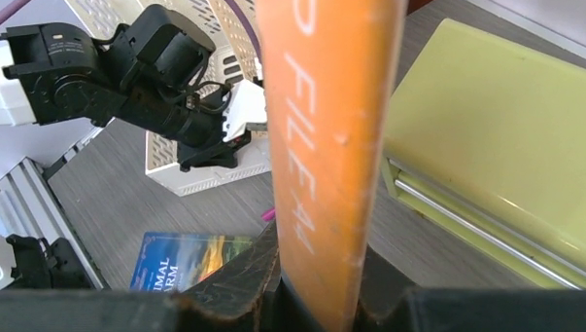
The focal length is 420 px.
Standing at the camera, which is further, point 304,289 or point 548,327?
point 304,289

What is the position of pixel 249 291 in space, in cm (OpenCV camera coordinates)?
(-0.8, 2.4, 8.2)

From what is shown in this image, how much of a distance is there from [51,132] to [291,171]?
0.894m

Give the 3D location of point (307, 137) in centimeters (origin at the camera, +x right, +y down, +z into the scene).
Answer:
(0.2, -0.4, 5.6)

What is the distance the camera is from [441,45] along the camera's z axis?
39.9 centimetres

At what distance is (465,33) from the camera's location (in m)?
0.393

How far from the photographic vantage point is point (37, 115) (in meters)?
0.372

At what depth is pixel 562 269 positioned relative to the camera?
0.389 metres

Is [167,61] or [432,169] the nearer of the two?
[432,169]

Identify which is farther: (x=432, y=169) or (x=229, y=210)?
(x=229, y=210)

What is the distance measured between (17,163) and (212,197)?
1.419ft

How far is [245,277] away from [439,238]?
0.477m

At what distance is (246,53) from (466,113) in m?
0.379

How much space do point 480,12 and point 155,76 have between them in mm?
505

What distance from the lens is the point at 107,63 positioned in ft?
1.337

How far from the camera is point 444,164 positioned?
14.50 inches

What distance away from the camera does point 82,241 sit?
700 millimetres

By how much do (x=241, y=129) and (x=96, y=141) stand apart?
0.431m

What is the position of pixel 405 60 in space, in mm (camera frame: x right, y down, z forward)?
(176, -163, 645)

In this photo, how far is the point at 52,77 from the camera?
35.6 centimetres

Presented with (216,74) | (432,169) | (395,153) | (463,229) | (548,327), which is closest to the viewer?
(548,327)

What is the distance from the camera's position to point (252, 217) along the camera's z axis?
61.5 cm

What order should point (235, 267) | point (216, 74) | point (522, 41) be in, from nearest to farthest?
point (235, 267), point (522, 41), point (216, 74)
